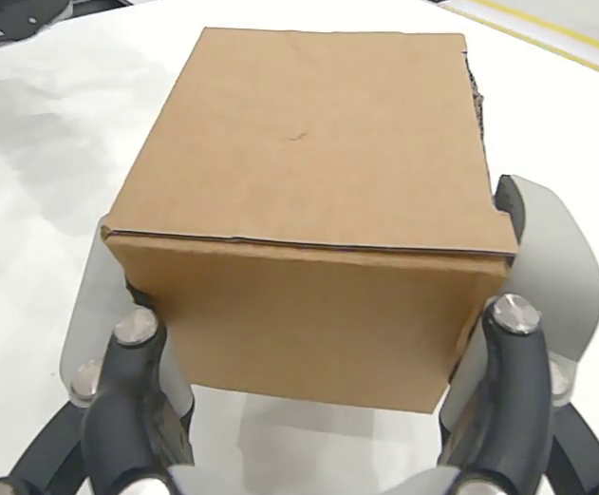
distance camera to the carton at pixel (310,212):
9 centimetres.
the carton at pixel (310,212) to the point at (299,40) straight line:
6 centimetres.
range the point at (0,0) to the point at (84,320):
16 centimetres.
the point at (584,291) depth estimate:
8 centimetres.
depth reading for the point at (2,451):
18 centimetres.
the point at (40,15) distance to camera:
18 centimetres.
est. distance the point at (2,451) to the point at (476,225):
19 centimetres.
farther of the point at (476,225) and the point at (299,40):
The point at (299,40).
